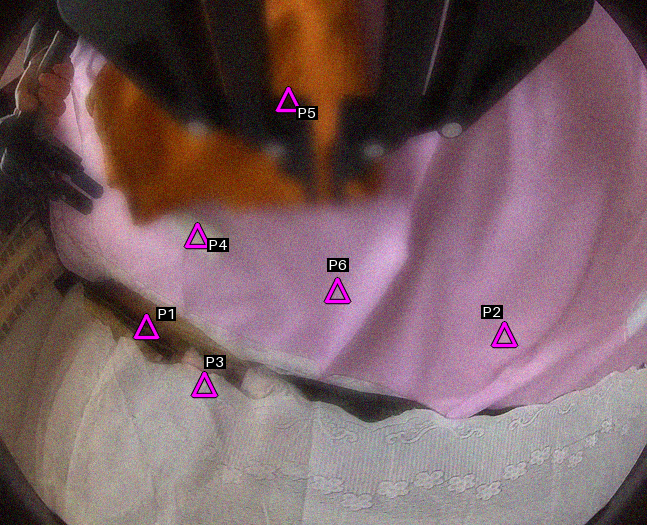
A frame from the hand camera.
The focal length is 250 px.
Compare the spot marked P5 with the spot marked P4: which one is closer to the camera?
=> the spot marked P5
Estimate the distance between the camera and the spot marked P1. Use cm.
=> 46.2 cm
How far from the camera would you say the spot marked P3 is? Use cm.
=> 38.1 cm
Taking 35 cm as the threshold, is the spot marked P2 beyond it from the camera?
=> nope
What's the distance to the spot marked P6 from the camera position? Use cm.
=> 25.0 cm
